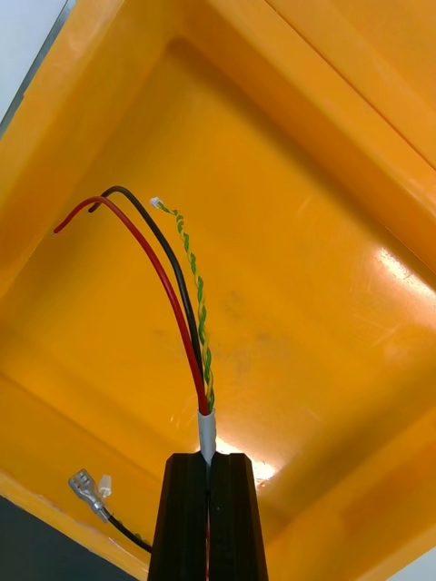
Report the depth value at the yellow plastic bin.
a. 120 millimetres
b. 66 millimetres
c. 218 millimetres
c. 218 millimetres
